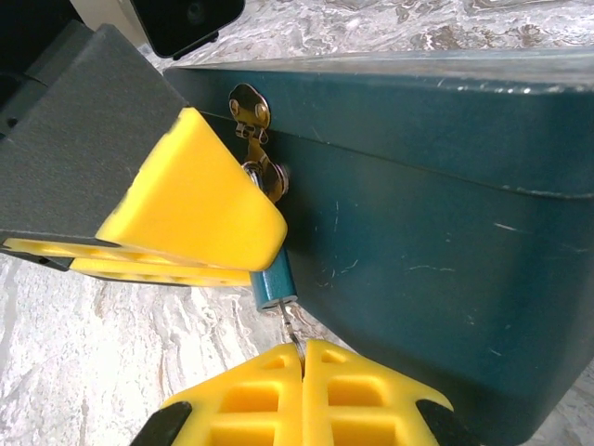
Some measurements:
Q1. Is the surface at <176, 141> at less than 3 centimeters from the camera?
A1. No

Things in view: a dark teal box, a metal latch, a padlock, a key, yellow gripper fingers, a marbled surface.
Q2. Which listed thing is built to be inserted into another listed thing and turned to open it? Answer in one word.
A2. Key

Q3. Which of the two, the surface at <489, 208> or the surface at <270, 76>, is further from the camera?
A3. The surface at <270, 76>, it's more distant.

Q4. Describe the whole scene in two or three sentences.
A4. A dark teal box with scuffed sides sits on a pale, marbled surface, with a padlock hanging from its metal latch. One yellow-fingered gripper is beside the padlock, while another at the bottom of the view holds a thin key up to the lock's underside.

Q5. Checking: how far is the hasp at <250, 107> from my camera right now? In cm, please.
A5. 10.2 centimeters.

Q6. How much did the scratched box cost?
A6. Can't tell from the photo.

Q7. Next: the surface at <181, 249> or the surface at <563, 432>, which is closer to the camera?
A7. The surface at <181, 249>, I think.

